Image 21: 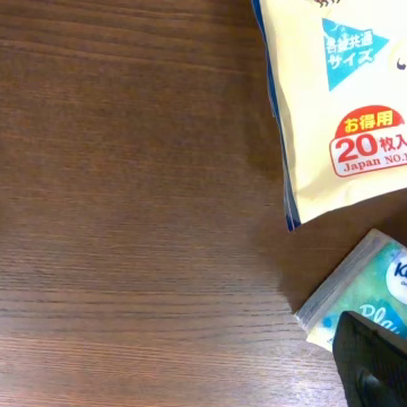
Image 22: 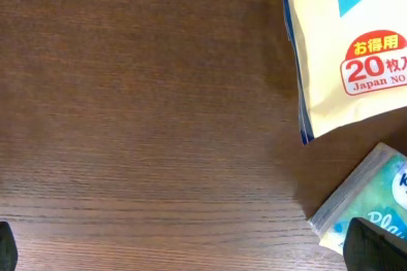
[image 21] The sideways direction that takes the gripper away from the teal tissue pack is left.
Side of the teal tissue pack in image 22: right.
